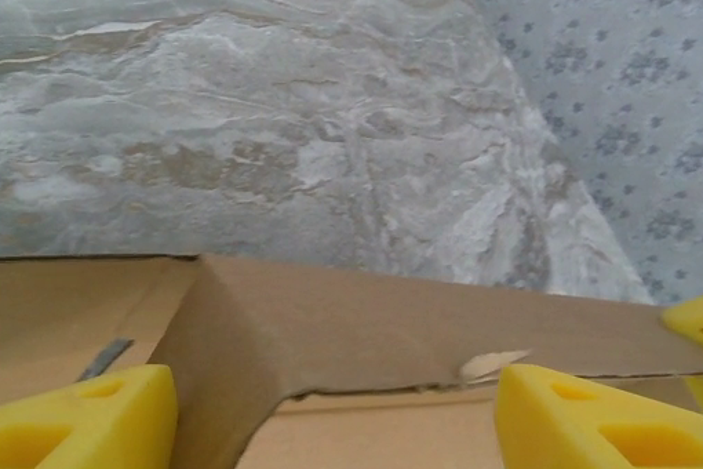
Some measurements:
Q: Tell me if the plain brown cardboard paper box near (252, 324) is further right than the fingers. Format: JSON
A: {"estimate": false}
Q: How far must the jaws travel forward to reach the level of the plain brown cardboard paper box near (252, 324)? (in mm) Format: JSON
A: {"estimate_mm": 7}
